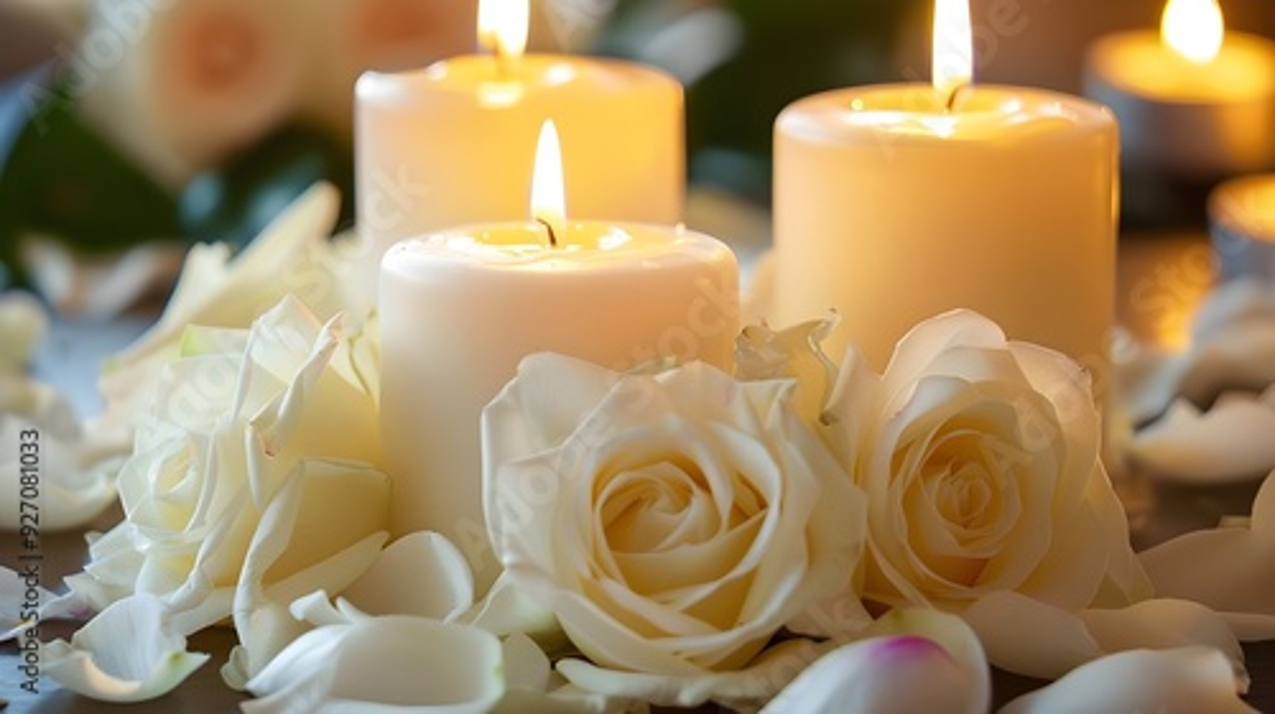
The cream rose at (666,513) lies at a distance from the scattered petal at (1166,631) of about 10.2 centimeters.
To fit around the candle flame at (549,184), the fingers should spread 0.7 centimeters.
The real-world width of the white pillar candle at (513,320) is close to 6.9 centimeters.
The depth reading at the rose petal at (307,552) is 65.9 centimeters.
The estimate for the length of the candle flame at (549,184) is 2.4 centimeters.
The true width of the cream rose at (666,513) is 7.0 centimeters.
